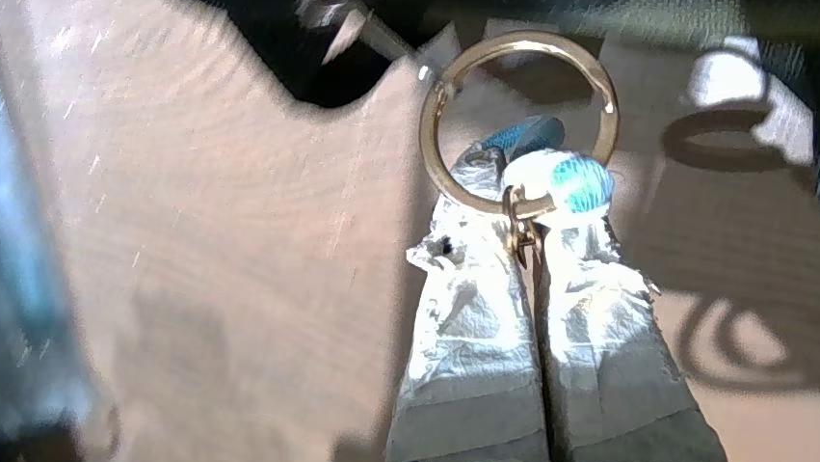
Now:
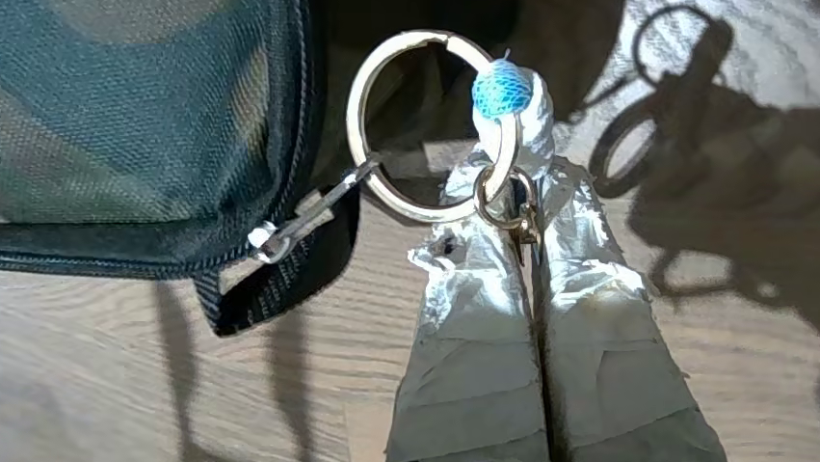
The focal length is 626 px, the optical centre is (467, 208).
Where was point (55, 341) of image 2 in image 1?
[246, 258]
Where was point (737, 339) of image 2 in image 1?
out of view
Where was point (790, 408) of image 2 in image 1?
out of view
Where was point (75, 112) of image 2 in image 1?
out of view
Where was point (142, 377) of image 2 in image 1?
[357, 313]
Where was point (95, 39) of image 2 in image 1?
out of view
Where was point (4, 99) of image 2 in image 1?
out of view
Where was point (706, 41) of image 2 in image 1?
out of view
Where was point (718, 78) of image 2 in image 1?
out of view
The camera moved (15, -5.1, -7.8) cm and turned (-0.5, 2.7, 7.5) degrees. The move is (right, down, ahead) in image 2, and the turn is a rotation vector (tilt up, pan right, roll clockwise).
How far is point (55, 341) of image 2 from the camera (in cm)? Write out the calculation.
In image 1: (246, 258)
Lens distortion: small
Without the rotation = (246, 258) rotated by (0.5, -2.7, -7.5) degrees = (221, 284)
Parallax in x = 221 - 55 = 166 px
Pixels from centre = 221 - 467 = -246 px
Depth = (focal length * move right - pixels from centre * move ahead) / parallax = (626 * 15 - (-246) * (-7.8)) / 166 = (9390 - 1918.8) / 166 = 7471.2 / 166 = 45.0 cm
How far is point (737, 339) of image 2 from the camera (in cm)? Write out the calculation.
In image 1: out of view, so can't triangulate
Estimated depth ≈ 25.1 cm
